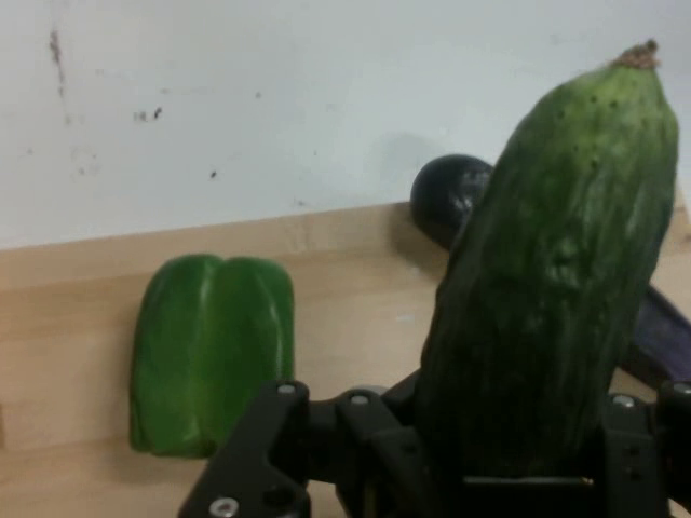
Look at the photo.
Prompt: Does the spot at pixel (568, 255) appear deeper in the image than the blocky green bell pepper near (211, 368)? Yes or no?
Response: no

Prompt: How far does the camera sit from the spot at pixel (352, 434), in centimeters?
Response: 12.6 centimeters

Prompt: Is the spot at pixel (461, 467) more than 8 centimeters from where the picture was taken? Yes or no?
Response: yes

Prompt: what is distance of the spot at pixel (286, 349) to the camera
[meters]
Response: 0.241 meters

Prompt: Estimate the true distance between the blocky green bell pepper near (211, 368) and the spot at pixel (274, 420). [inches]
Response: 4.9 inches

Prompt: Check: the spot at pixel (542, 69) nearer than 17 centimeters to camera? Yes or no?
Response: no

